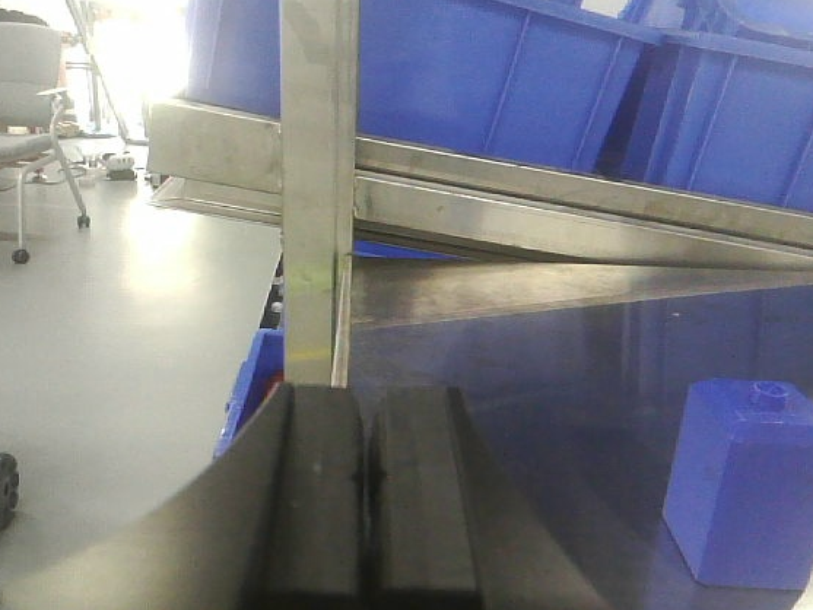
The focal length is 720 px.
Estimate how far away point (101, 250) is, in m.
2.317
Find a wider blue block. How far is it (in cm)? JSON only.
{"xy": [748, 502], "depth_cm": 26.7}
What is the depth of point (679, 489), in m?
0.296
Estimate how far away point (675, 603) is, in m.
0.272
